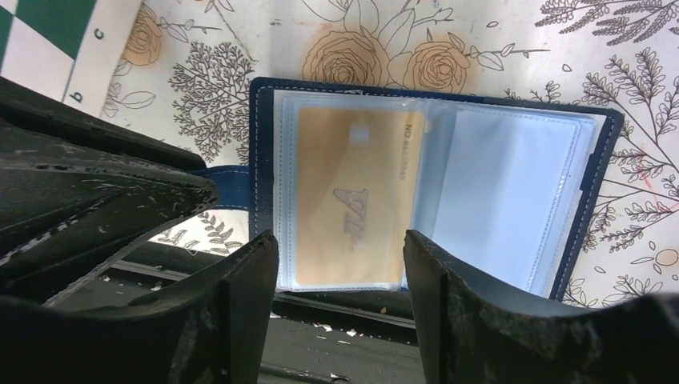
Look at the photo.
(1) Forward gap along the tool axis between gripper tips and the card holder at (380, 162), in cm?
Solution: Approximately 2.8 centimeters.
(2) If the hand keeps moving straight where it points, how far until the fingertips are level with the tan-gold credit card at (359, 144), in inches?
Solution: Close to 1.2 inches.
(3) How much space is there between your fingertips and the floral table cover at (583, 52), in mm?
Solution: 126 millimeters, roughly.
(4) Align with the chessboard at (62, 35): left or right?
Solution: Should be left.
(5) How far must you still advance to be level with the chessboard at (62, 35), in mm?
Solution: About 93 millimeters.
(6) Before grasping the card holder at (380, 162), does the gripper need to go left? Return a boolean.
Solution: false
